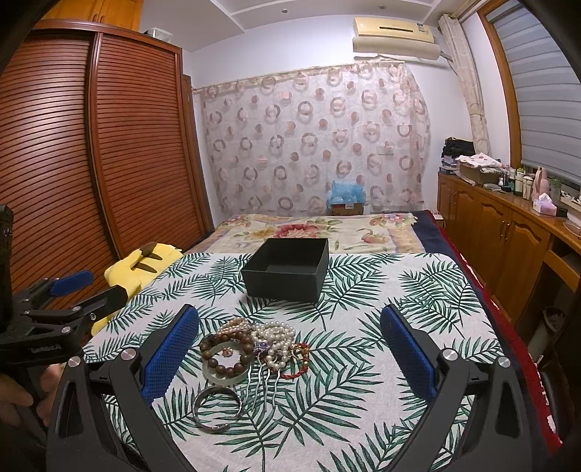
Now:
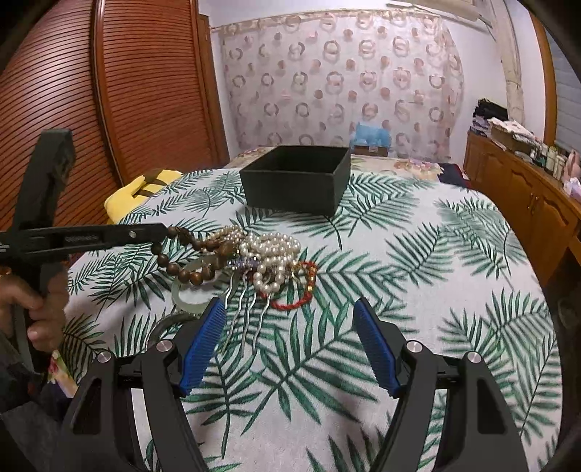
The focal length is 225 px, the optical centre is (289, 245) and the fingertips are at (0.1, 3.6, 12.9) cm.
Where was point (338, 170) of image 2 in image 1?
[319, 267]
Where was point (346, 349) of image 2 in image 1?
[334, 399]
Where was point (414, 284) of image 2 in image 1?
[380, 350]
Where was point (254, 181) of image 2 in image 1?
[252, 278]
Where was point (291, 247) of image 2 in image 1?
[288, 333]
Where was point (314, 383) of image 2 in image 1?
[316, 421]
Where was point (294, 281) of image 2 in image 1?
[294, 358]
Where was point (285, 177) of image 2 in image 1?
[277, 276]
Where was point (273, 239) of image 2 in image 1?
[274, 327]
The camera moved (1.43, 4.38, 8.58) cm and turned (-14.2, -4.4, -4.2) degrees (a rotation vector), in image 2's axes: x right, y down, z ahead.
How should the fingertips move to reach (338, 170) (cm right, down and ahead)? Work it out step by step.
Same point in image 1: (319, 267)
Lens distortion: too large to triangulate
Depth by eye ≈ 25.8 cm
Right of the camera ≈ 6.0 cm
Down from the camera ≈ -9.1 cm
From the fingertips = (right, down, depth) − fingertips = (6.0, -9.1, 25.8) − (0.1, 3.6, 12.9) = (5.9, -12.7, 12.9) cm
If I closed now, would that point be between the fingertips? no
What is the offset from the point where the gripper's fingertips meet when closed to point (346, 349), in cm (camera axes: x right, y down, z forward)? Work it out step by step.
Same point in image 1: (334, 399)
Lens distortion: too large to triangulate
Depth by eye ≈ 14.3 cm
Right of the camera ≈ 4.0 cm
Down from the camera ≈ 7.4 cm
From the fingertips = (right, down, depth) − fingertips = (4.0, 7.4, 14.3) − (0.1, 3.6, 12.9) = (3.9, 3.8, 1.4) cm
If I closed now, would that point be between the fingertips? no
